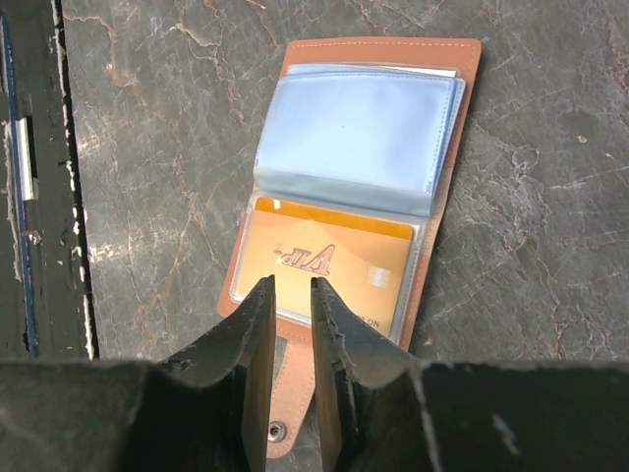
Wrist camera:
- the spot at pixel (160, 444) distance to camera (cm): 4
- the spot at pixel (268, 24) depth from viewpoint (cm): 25
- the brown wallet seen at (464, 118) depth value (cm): 19
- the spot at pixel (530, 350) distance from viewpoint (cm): 18
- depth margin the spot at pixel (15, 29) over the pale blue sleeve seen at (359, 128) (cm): 14
